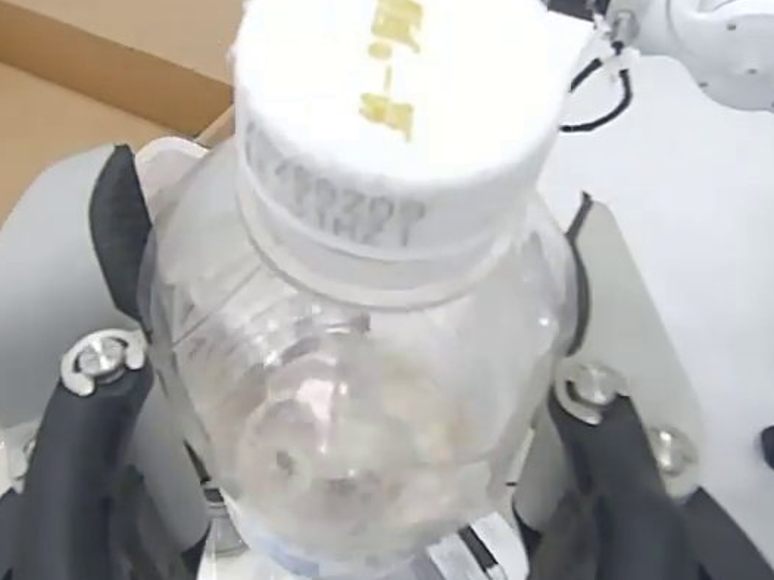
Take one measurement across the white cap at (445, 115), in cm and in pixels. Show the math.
Physical size: about 3.5 cm
Endpoints: (237, 123), (559, 111)
Size in pixels = sqrt((559 - 237)^2 + (123 - 111)^2) = 322 px
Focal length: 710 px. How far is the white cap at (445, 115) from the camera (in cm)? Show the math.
Depth = focal length * physical size / size in pixels = 710 * 3.5 / 322 = 7.7 cm
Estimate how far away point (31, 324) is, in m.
0.10
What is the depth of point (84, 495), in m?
0.08
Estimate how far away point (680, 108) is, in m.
2.05
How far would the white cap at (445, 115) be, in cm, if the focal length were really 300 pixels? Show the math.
Depth = focal length * physical size / size in pixels = 300 * 3.5 / 322 = 3.3 cm
